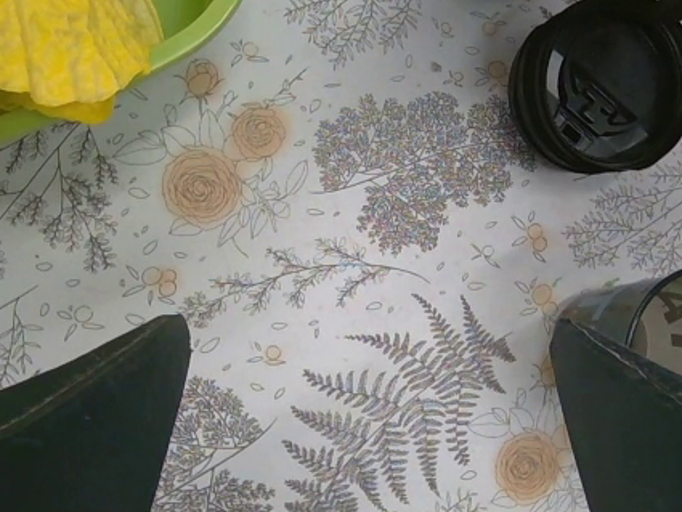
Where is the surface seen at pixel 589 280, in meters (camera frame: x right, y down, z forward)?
(0.148, 0.014, 0.365)

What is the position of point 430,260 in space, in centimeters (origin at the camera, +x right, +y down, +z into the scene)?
(5.0, 0.3, 34.7)

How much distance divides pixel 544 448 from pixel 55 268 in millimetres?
280

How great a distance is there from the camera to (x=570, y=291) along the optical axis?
1.189 ft

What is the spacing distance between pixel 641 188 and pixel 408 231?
151 millimetres

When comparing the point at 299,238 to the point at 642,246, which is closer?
the point at 299,238

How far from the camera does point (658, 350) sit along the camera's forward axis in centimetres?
32.9

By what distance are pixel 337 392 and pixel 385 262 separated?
74 millimetres

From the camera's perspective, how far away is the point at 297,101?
13.28 inches

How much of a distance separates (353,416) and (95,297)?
0.475 ft

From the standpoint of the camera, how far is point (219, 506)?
322mm

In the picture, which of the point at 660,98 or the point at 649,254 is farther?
the point at 649,254

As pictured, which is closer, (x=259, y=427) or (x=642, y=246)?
(x=259, y=427)

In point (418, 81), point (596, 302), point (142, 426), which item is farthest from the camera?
point (418, 81)

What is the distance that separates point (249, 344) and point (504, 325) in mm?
143

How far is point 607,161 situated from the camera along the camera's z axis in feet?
1.09

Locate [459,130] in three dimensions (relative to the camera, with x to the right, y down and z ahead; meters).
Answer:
(0.067, -0.071, 0.354)

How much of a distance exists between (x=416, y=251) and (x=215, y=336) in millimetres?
116

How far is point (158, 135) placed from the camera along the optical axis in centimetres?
32.4

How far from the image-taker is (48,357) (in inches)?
12.23

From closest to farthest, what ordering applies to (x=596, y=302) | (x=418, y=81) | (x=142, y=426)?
(x=142, y=426) → (x=596, y=302) → (x=418, y=81)

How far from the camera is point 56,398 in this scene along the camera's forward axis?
0.10 metres

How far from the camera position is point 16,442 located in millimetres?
82
